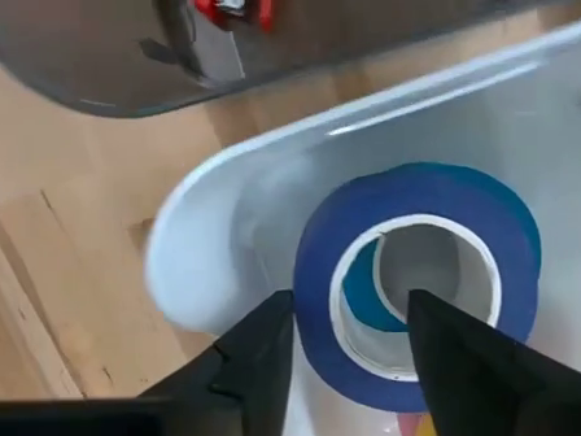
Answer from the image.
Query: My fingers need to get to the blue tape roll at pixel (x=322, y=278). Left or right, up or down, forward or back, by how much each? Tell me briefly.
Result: You'd move 0.9 cm left, 1.1 cm up and 0.7 cm back.
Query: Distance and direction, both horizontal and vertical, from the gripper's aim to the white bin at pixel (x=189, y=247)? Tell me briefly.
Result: Move the gripper 3.5 cm left and 2.5 cm up.
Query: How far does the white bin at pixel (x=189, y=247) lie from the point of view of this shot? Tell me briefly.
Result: I'd estimate 8.1 cm.
